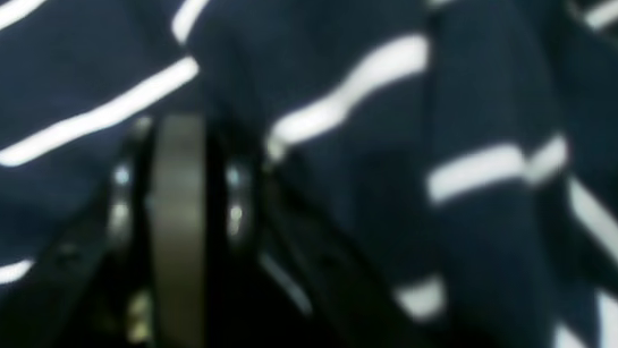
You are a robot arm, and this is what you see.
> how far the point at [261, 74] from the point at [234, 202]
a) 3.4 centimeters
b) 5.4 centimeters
a) 3.4 centimeters
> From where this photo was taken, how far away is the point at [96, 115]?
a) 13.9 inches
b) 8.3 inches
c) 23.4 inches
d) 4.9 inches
d) 4.9 inches
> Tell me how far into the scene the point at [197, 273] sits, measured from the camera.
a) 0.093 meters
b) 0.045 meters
a) 0.093 meters
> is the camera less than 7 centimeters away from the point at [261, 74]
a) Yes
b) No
b) No
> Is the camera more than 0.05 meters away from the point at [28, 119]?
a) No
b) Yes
b) Yes
